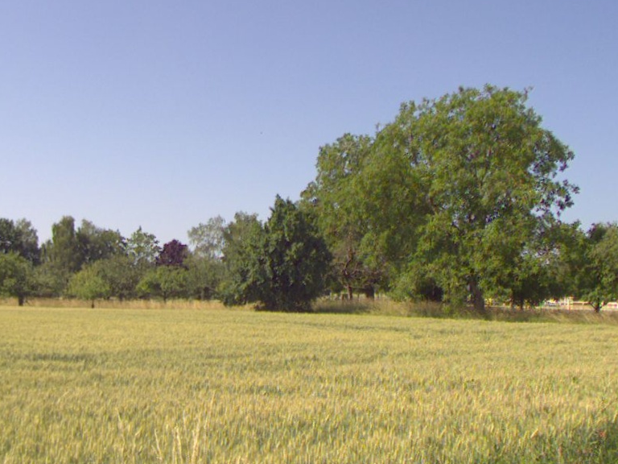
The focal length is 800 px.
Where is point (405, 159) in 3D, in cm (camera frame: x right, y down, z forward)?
(598, -435, 5360)

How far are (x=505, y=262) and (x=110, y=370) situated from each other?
39331 millimetres

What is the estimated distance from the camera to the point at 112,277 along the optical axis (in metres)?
76.3

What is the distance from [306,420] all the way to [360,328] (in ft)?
79.3

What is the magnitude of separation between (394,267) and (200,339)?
3261 cm

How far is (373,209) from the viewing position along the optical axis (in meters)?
55.2

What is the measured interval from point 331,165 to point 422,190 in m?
18.4

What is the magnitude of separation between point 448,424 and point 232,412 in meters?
1.97

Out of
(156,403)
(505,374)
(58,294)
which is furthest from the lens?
(58,294)

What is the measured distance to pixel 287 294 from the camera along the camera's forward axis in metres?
53.2

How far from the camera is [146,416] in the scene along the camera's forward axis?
7.93 m

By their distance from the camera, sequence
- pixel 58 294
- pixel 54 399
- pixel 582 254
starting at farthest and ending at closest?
pixel 58 294 > pixel 582 254 > pixel 54 399

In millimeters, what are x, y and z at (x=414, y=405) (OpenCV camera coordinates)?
(1060, 1733, 8473)

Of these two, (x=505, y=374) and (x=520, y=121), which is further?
(x=520, y=121)

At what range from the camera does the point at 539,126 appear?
51.8 meters

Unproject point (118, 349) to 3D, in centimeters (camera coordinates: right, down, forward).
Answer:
(-463, 273, 1898)

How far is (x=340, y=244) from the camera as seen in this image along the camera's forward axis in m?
66.6

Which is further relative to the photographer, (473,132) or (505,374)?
(473,132)

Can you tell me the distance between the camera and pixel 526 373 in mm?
12823

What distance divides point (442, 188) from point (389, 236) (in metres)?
5.98

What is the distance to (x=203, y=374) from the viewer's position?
12591 mm

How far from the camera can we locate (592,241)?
5027cm

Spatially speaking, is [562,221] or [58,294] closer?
[562,221]
